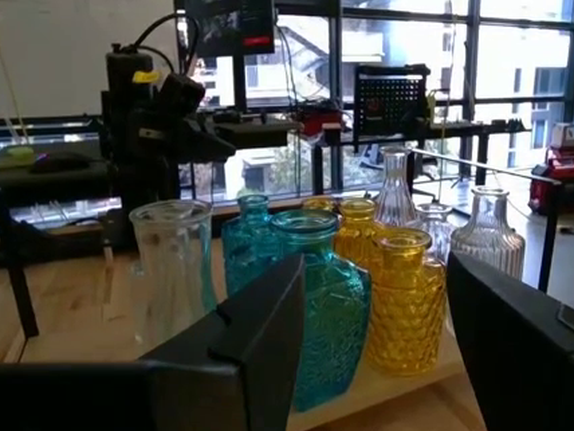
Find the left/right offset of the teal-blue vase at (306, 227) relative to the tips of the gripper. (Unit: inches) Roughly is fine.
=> left: 1 inch
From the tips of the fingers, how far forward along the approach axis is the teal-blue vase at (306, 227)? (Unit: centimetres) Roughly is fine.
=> 15 centimetres
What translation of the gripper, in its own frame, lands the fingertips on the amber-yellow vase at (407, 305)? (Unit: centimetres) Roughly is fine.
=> right: 4 centimetres, down: 12 centimetres, forward: 16 centimetres
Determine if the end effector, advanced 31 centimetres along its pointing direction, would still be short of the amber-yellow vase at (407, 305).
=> no
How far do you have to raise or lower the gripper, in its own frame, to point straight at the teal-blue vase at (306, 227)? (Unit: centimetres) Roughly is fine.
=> down: 6 centimetres
